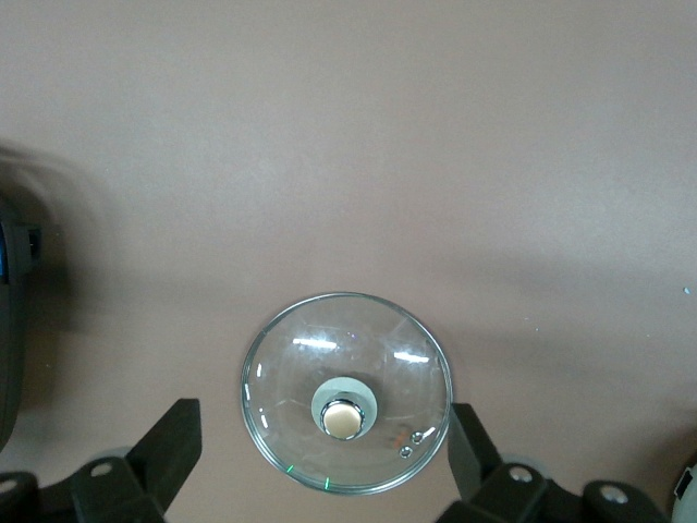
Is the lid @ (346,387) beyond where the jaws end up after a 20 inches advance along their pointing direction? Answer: No
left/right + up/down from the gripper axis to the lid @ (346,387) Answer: Right by 0.2 inches / down by 3.6 inches
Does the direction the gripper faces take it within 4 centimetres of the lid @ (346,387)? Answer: No
